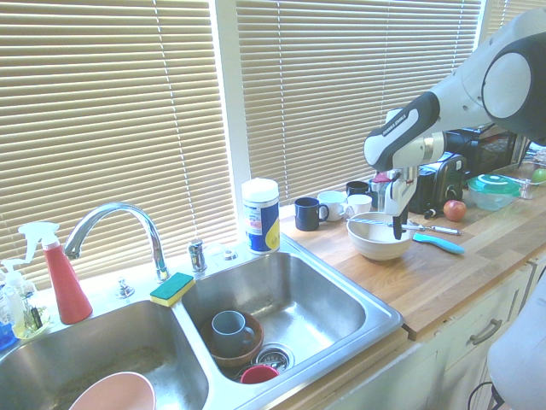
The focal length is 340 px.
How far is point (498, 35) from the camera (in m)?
0.450
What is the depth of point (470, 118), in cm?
54.4
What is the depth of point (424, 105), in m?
0.579
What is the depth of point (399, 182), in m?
0.850
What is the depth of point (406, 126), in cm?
62.8
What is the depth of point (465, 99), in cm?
52.7
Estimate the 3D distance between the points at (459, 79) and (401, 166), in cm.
25.2
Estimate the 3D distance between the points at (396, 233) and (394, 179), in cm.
17.2
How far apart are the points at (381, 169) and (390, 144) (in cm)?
7.9
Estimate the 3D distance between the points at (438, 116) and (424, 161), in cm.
19.9
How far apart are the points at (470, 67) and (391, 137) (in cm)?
20.1
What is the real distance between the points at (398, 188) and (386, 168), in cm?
9.9
